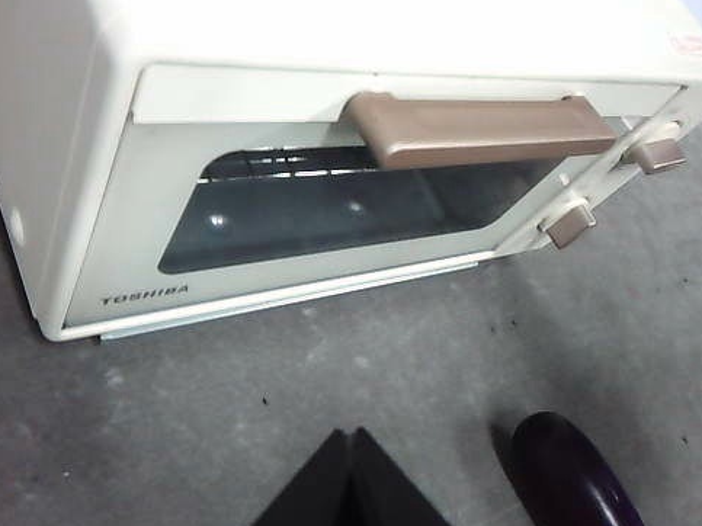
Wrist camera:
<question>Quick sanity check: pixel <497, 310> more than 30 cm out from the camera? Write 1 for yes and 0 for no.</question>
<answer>1</answer>
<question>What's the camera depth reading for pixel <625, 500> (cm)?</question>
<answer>38.1</answer>
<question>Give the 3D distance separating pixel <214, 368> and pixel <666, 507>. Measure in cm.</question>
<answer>33.6</answer>
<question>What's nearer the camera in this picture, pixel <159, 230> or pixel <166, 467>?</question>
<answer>pixel <159, 230></answer>
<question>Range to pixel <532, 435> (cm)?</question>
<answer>40.4</answer>
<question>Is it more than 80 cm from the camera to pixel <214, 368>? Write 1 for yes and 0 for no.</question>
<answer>0</answer>
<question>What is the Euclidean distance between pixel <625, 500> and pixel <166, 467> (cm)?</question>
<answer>26.0</answer>
